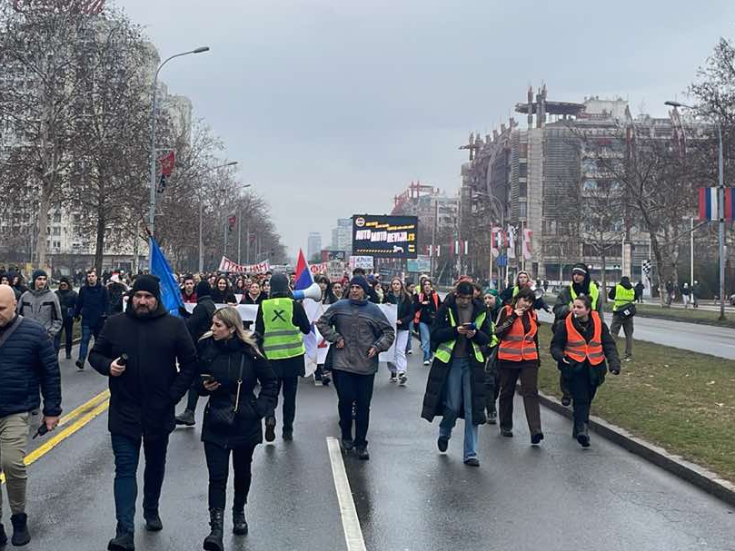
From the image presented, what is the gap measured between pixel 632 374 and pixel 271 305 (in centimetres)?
1090

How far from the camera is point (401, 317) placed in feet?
56.8

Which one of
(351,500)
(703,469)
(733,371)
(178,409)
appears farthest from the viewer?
(733,371)

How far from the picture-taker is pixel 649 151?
6005cm

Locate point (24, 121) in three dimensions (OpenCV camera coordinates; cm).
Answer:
(-1325, -597, 3750)

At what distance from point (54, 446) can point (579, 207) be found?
180 feet

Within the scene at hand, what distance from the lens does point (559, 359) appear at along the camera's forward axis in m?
11.3

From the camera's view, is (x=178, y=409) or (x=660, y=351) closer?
(x=178, y=409)

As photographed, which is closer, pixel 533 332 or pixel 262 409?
pixel 262 409

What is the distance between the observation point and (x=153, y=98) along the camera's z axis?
35505 mm

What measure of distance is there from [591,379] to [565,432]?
1348mm

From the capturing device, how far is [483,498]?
8443mm

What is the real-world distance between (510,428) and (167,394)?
6.54 metres

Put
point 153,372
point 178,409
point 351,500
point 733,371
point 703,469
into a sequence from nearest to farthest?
point 153,372
point 351,500
point 703,469
point 178,409
point 733,371

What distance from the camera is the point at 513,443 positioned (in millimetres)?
11549

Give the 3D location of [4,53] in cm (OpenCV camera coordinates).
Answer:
(-1369, -839, 3638)

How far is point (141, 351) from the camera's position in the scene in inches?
251

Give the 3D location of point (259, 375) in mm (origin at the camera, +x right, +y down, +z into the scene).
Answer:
(-730, 670, 6685)

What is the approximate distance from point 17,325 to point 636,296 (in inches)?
785

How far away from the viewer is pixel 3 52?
119 feet

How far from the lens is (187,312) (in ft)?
53.7

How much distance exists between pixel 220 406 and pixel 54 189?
32.8 meters

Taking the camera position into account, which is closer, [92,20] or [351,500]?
[351,500]
